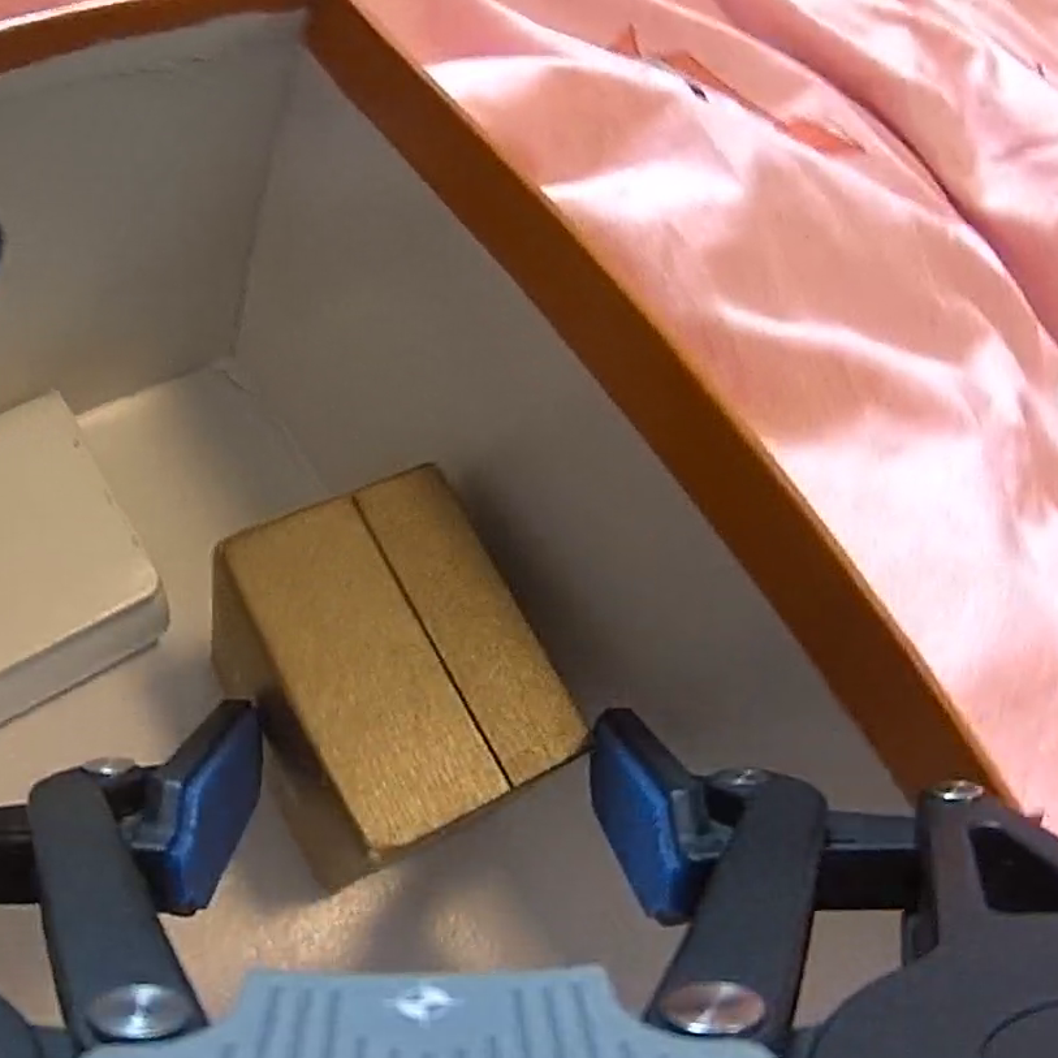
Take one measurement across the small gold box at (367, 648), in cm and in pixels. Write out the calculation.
Physical span: about 5.3 cm
Endpoints: (294, 513), (461, 819)
Span in pixels = sqrt((461 - 294)^2 + (819 - 513)^2) = 349 px
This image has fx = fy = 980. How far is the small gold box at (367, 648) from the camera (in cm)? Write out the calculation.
Depth = focal length * physical span / span in pixels = 980 * 5.3 / 349 = 14.9 cm
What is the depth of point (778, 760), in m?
0.141
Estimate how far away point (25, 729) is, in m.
0.186
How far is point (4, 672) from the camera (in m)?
0.167
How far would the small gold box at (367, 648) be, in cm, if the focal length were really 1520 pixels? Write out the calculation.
Depth = focal length * physical span / span in pixels = 1520 * 5.3 / 349 = 23.1 cm
